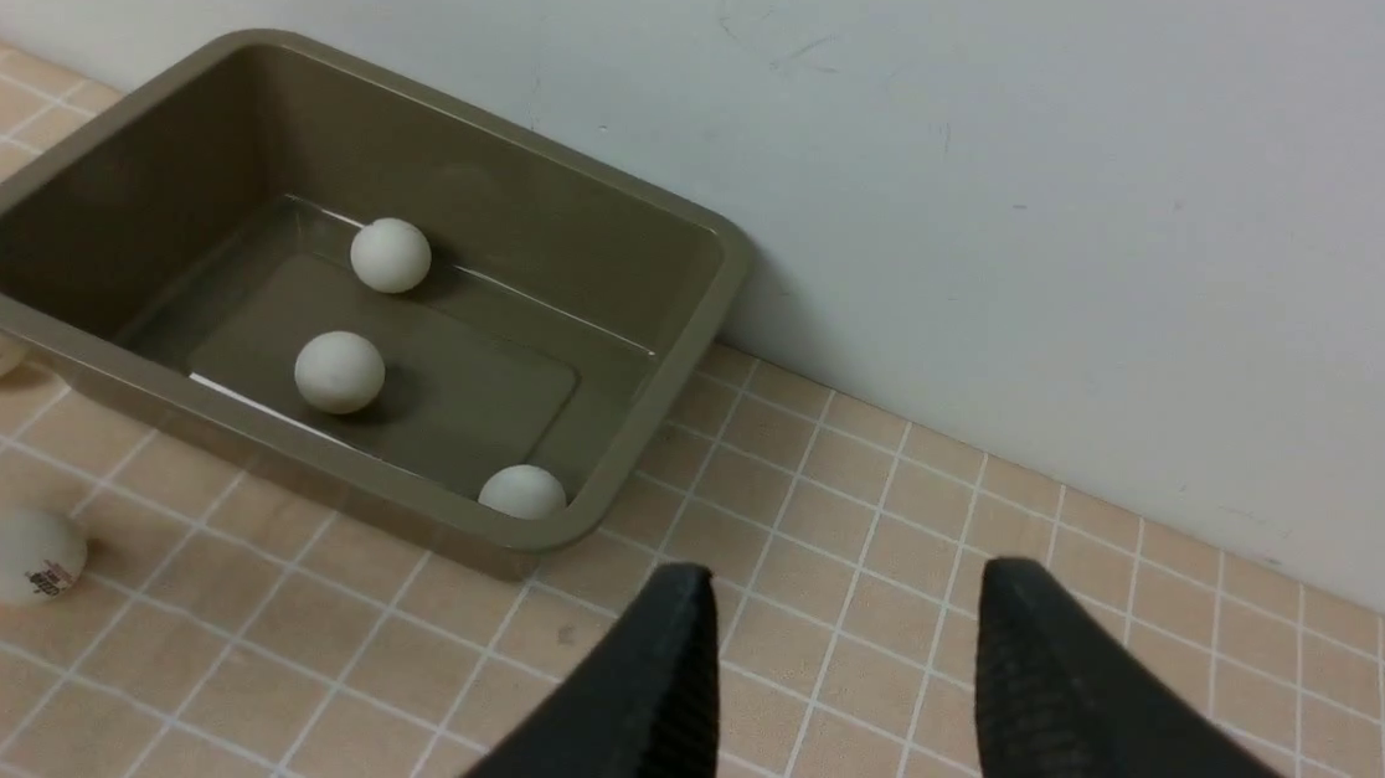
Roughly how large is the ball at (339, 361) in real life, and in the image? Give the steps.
Physical size ≈ 4.0 cm
Edges: (339, 331), (339, 413)
Apparent size = 413 − 331 = 82 px
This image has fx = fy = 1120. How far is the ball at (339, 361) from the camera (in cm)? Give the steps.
Distance from the camera = focal length × physical size ÷ apparent size = 1120 × 4.0 ÷ 82 = 54.6 cm
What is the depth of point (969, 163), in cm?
53.8
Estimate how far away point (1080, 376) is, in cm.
60.9
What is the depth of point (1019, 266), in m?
0.571
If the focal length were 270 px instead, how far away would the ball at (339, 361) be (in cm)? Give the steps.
Distance from the camera = focal length × physical size ÷ apparent size = 270 × 4.0 ÷ 82 = 13.2 cm
